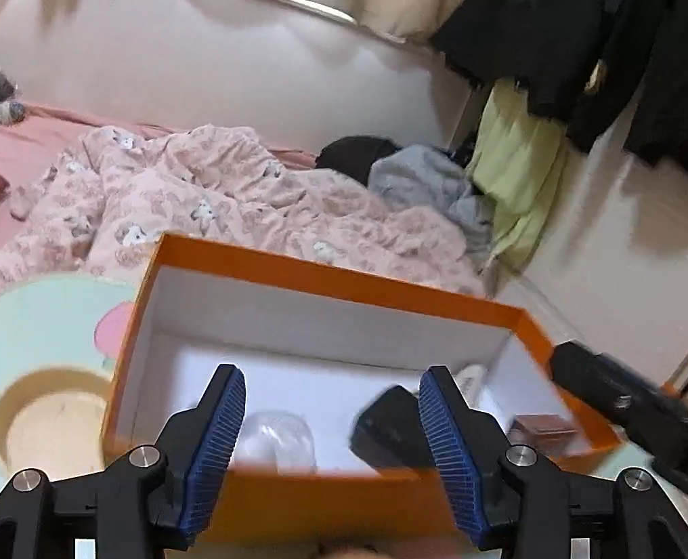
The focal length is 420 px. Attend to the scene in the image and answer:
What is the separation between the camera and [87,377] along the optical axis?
7.22 inches

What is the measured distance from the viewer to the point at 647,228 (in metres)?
0.754

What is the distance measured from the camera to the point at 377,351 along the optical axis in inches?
10.50

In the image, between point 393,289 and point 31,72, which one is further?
point 31,72

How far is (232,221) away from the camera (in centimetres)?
74.0

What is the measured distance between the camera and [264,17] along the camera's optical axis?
1.150 metres

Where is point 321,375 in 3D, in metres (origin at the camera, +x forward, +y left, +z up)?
(0.249, 0.014, -0.058)

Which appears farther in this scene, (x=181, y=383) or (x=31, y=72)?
(x=31, y=72)

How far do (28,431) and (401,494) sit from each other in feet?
0.554

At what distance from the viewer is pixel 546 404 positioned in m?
0.236

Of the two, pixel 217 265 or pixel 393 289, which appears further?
pixel 393 289

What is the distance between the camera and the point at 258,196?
0.966 m

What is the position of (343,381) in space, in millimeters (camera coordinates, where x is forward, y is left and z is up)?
(251, 0, -62)

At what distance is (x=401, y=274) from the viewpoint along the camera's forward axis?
2.759ft

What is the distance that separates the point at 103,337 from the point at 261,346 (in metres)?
0.096

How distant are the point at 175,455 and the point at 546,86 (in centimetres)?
98.8

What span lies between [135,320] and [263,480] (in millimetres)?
80

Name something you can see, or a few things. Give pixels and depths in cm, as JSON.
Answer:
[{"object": "orange box", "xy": [305, 501], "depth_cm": 12.2}, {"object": "pale green bed table", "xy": [14, 331], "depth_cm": 18.0}]
